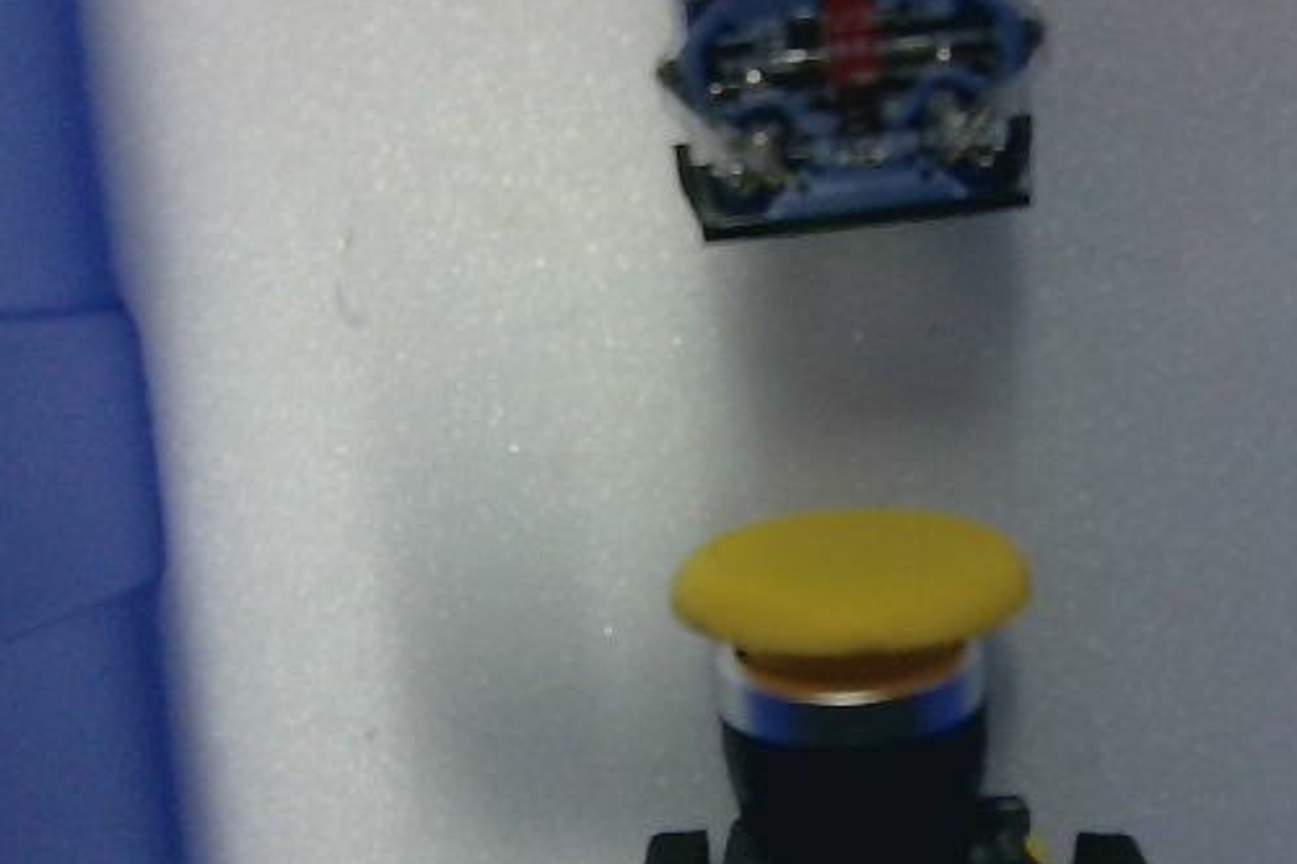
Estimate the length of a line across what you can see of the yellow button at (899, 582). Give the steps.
Real span ≈ 3.9 cm
Opposite edges: (675, 582), (1025, 582)
Apparent span = 1025 - 675 = 350 px
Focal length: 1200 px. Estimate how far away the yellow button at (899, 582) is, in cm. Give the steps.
Depth = focal length * real span / apparent span = 1200 * 3.9 / 350 = 13.4 cm
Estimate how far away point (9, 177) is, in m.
0.126
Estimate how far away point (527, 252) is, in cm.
14.5
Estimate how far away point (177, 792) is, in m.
0.153
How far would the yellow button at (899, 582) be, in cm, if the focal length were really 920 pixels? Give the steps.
Depth = focal length * real span / apparent span = 920 * 3.9 / 350 = 10.3 cm
